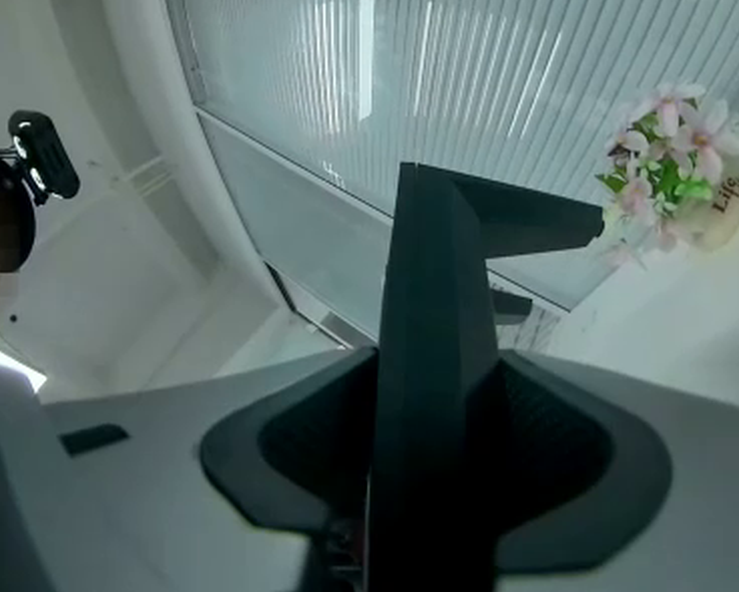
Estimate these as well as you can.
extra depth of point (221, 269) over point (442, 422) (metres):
2.91
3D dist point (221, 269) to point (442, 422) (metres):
3.28
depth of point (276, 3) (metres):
0.47
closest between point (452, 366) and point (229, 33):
point (452, 366)
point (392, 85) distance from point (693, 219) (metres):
0.52
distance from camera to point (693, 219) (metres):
0.19
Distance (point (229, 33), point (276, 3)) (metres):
0.26
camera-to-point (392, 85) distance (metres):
0.47
